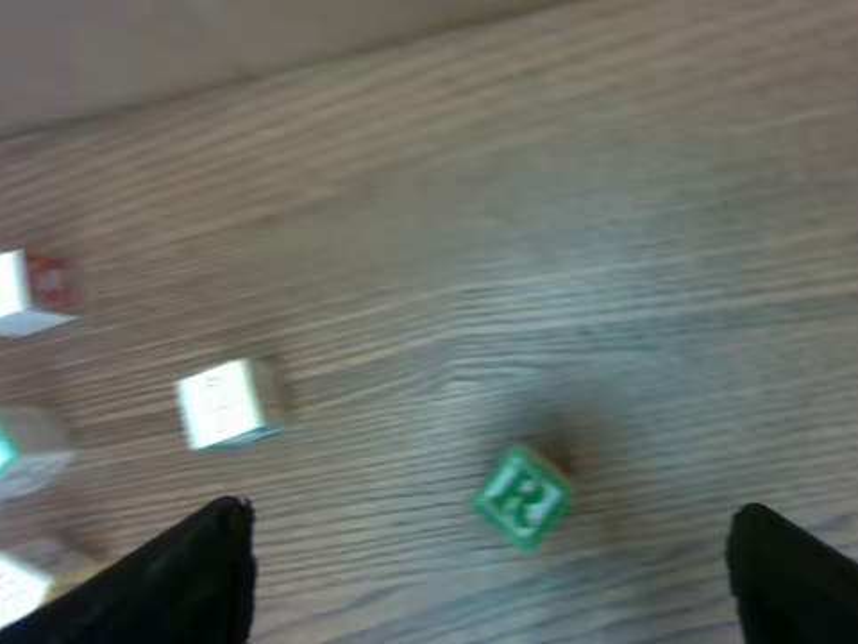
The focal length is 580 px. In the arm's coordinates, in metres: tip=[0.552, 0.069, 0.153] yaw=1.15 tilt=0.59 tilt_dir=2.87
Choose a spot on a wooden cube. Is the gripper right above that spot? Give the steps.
Wooden cube: pixel (6, 449)
Where the gripper would land: (541, 464)
Offset right in the image ≈ -0.231 m
Offset up in the image ≈ 0.001 m
Image right, in the arm's axes = (cos(yaw), sin(yaw)) = (cos(1.15), sin(1.15)) = (0.408, 0.913)
Image up, in the arm's axes = (-sin(yaw), cos(yaw)) = (-0.913, 0.408)
Move = offset right * image right + offset up * image up = -0.231 * (0.408, 0.913) + 0.001 * (-0.913, 0.408) = (-0.095, -0.210) m
New position = tip + move = (0.552, 0.069) + (-0.095, -0.210) = (0.457, -0.141) m
Distance to move = sqrt((-0.095)^2 + (-0.210)^2) = 0.230 m
Lined up (within 0.02 m)? 0.230 >= 0.02, so no
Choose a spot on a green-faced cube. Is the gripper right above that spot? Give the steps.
Green-faced cube: pixel (522, 499)
Where the gripper would land: (541, 464)
Offset right in the image ≈ -0.007 m
Offset up in the image ≈ -0.013 m
Image right, in the arm's axes = (cos(yaw), sin(yaw)) = (cos(1.15), sin(1.15)) = (0.408, 0.913)
Image up, in the arm's axes = (-sin(yaw), cos(yaw)) = (-0.913, 0.408)
Move = offset right * image right + offset up * image up = -0.007 * (0.408, 0.913) + (-0.013) * (-0.913, 0.408) = (0.009, -0.012) m
New position = tip + move = (0.552, 0.069) + (0.009, -0.012) = (0.561, 0.057) m
Distance to move = sqrt(0.009^2 + (-0.012)^2) = 0.015 m
Lined up (within 0.02 m)? 0.015 < 0.02, so yes
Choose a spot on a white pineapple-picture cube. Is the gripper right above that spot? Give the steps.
White pineapple-picture cube: pixel (9, 292)
Where the gripper would land: (541, 464)
Offset right in the image ≈ -0.241 m
Offset up in the image ≈ 0.071 m
Image right, in the arm's axes = (cos(yaw), sin(yaw)) = (cos(1.15), sin(1.15)) = (0.408, 0.913)
Image up, in the arm's axes = (-sin(yaw), cos(yaw)) = (-0.913, 0.408)
Move = offset right * image right + offset up * image up = -0.241 * (0.408, 0.913) + 0.071 * (-0.913, 0.408) = (-0.163, -0.191) m
New position = tip + move = (0.552, 0.069) + (-0.163, -0.191) = (0.389, -0.122) m
Distance to move = sqrt((-0.163)^2 + (-0.191)^2) = 0.251 m
Lined up (within 0.02 m)? 0.251 >= 0.02, so no
